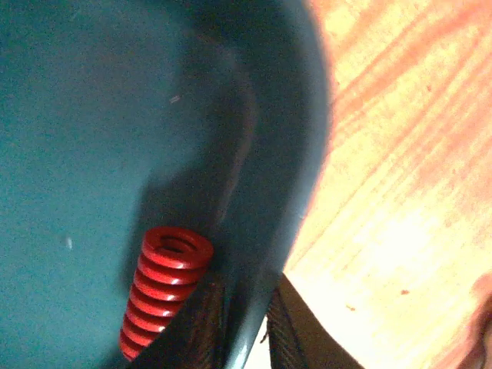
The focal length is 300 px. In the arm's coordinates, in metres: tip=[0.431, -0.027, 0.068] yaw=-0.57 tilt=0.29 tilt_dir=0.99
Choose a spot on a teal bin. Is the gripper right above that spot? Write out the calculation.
Teal bin: pixel (151, 113)
Spot straight below the gripper: (246, 286)
Offset right in the image ≈ -0.043 m
Offset up in the image ≈ 0.057 m
Image right, in the arm's axes = (cos(yaw), sin(yaw)) = (cos(-0.57), sin(-0.57)) = (0.842, -0.540)
Image up, in the arm's axes = (-sin(yaw), cos(yaw)) = (0.540, 0.842)
Move = offset right × image right + offset up × image up = -0.043 × (0.842, -0.540) + 0.057 × (0.540, 0.842) = (-0.005, 0.071) m
Target = tip + move = (0.431, -0.027) + (-0.005, 0.071) = (0.426, 0.044) m
Distance to move = √((-0.005)² + 0.071²) = 0.071 m
Lined up (within 0.02 m)? 0.071 ≥ 0.02, so no
